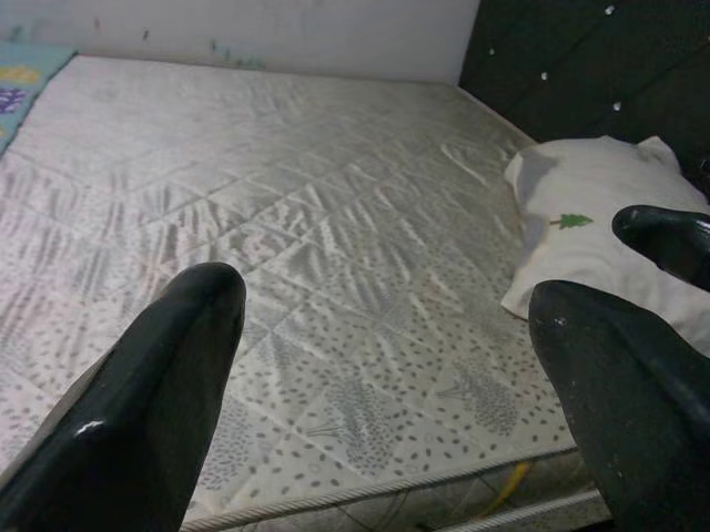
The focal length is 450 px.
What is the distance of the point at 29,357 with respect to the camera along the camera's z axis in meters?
0.468

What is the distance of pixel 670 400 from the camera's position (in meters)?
0.061

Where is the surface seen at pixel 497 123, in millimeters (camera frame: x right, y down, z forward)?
(414, -428, 1361)

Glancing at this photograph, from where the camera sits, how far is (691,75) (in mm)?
896

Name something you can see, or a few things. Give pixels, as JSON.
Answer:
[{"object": "white wall", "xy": [255, 34]}]

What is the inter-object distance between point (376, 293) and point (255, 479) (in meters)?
0.303

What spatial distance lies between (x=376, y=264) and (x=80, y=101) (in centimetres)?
80.6

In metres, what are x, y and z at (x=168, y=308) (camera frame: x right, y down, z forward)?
(-0.033, 0.008, 0.076)

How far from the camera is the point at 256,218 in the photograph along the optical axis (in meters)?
0.740

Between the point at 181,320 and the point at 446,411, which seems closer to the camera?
the point at 181,320

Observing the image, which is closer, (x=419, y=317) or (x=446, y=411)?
(x=446, y=411)

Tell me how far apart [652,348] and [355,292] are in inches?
22.38

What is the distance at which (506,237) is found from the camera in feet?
2.737

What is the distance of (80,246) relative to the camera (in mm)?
618

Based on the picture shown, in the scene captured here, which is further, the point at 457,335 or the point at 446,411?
the point at 457,335

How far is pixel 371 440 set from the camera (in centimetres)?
45.5

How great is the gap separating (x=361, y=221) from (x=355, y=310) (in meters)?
0.230

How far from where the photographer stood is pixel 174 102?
108.1cm
